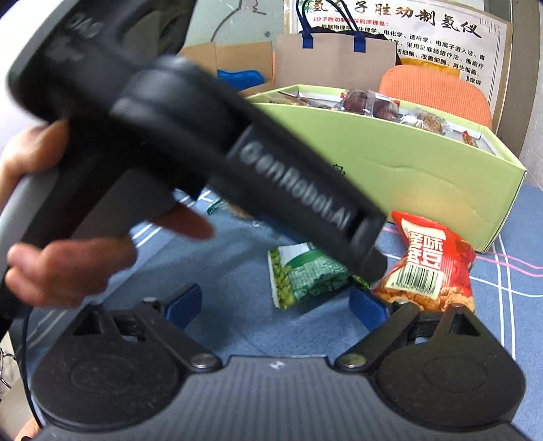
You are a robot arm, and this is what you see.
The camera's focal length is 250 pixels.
can see the green packet ... Yes.
foreground pick, the spot at pixel column 410, row 71 vs the spot at pixel column 153, row 331 ... The spot at pixel column 153, row 331.
less depth (the spot at pixel column 249, row 119 vs the spot at pixel column 370, row 304) ... The spot at pixel column 249, row 119.
